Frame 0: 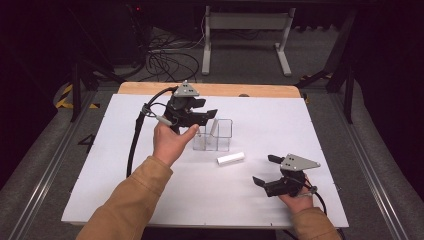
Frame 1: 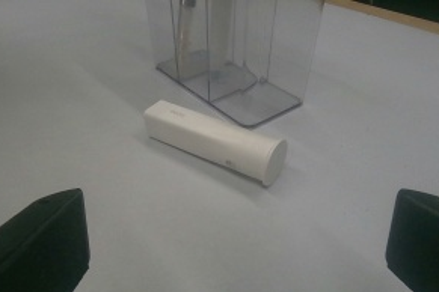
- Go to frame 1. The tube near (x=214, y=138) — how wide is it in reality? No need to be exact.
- roughly 0.02 metres
